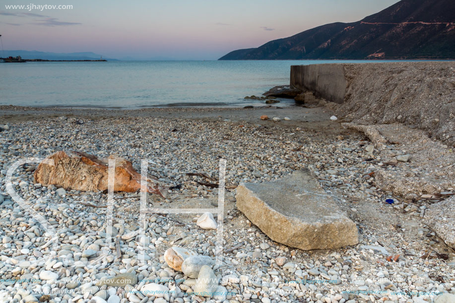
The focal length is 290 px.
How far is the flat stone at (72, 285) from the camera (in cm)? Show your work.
Edges: (65, 286), (79, 283)
Actual size: about 11.0 cm
Size in pixels = sqrt((79 - 65)^2 + (286 - 283)^2) = 14 px
Distance from the camera = focal length * actual size / size in pixels = 290 * 11.0 / 14 = 227.9 cm
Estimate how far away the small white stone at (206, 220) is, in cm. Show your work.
Edges: (196, 223), (216, 223)
Actual size: about 22.6 cm
Size in pixels = 216 - 196 = 20 px
Distance from the camera = focal length * actual size / size in pixels = 290 * 22.6 / 20 = 327.7 cm
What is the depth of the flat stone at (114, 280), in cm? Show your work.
Edges: (97, 283), (137, 278)
Actual size: about 32.0 cm
Size in pixels = sqrt((137 - 97)^2 + (283 - 278)^2) = 40 px
Distance from the camera = focal length * actual size / size in pixels = 290 * 32.0 / 40 = 232.0 cm
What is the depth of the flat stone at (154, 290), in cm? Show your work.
Edges: (140, 288), (168, 291)
Actual size: about 21.4 cm
Size in pixels = sqrt((168 - 140)^2 + (291 - 288)^2) = 28 px
Distance from the camera = focal length * actual size / size in pixels = 290 * 21.4 / 28 = 221.6 cm
